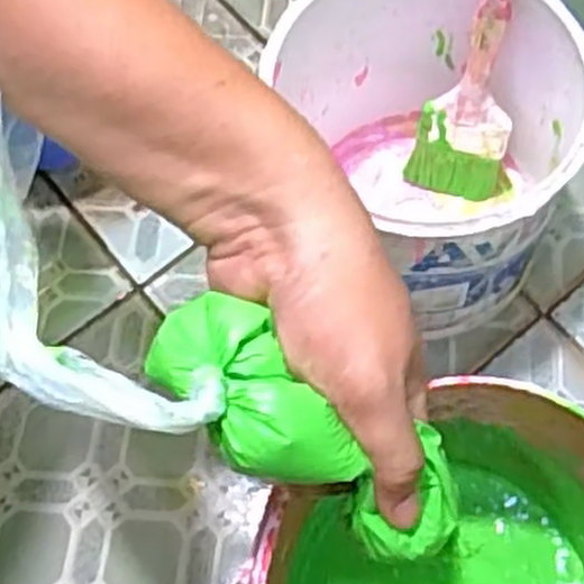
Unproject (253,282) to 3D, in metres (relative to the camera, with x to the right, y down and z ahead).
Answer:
(-0.014, -0.004, 0.325)

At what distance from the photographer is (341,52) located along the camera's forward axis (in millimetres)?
588

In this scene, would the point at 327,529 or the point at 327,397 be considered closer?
the point at 327,397

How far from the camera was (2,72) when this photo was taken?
11.96 inches

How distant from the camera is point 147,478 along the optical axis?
60.7cm

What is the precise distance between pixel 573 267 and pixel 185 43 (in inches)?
16.45

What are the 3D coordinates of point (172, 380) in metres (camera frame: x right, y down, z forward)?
(-0.041, 0.030, 0.319)

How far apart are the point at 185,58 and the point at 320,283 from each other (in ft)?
0.29

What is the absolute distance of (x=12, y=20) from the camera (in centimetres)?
29.0

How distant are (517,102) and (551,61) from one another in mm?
56

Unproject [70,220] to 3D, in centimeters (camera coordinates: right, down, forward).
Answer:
(-16.5, -5.4, 68.1)

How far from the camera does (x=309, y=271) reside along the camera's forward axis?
0.31m

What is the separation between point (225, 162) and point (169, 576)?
0.35 metres

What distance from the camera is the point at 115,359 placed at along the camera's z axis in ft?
2.10

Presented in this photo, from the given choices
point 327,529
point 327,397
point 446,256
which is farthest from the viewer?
point 327,529

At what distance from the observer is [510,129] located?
0.60 meters

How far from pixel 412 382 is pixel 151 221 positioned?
1.275ft

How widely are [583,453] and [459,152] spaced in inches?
10.29

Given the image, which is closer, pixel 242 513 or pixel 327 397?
pixel 327 397

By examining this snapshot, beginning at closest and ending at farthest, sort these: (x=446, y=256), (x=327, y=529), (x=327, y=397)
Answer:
(x=327, y=397), (x=446, y=256), (x=327, y=529)

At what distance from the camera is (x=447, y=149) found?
62.2 cm

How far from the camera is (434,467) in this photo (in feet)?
1.16
